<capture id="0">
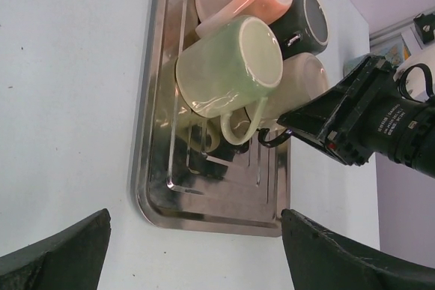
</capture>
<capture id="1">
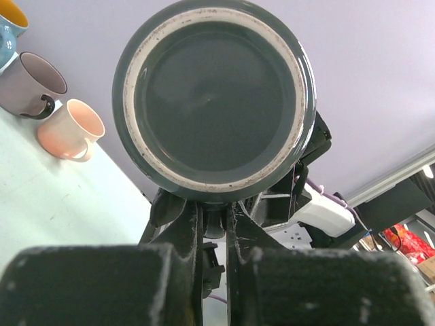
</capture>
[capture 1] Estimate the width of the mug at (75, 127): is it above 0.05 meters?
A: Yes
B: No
A
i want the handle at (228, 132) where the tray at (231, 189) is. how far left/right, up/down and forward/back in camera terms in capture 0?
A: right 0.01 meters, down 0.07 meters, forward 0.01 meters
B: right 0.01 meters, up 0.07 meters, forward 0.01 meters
A
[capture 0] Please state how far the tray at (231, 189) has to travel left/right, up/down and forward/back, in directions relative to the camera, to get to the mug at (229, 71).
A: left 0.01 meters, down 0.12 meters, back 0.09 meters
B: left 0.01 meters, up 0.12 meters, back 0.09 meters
B
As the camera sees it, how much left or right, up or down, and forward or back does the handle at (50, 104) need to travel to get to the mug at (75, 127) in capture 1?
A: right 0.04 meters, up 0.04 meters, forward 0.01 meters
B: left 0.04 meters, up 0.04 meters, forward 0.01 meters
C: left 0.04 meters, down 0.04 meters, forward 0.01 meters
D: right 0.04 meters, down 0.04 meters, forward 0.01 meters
D
